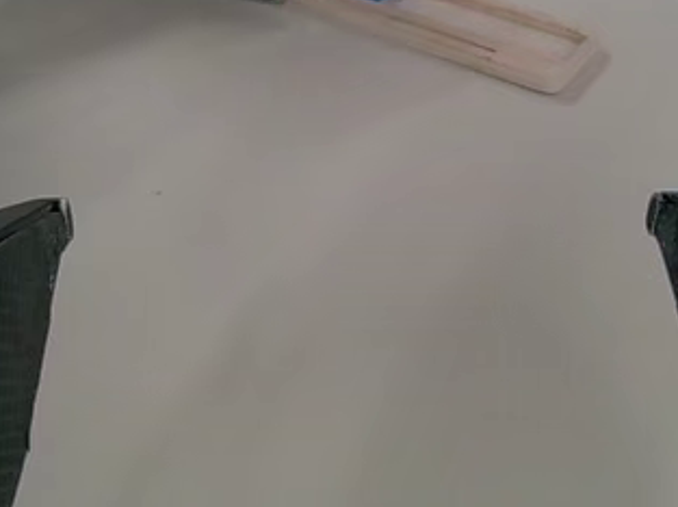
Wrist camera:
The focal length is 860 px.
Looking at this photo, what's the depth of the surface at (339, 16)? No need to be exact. Estimated at 40 cm.
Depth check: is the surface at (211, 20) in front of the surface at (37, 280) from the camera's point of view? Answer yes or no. no
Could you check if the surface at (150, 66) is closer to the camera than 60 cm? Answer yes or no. yes
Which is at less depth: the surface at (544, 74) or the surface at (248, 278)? the surface at (248, 278)
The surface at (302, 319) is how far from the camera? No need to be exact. 24 cm, roughly.
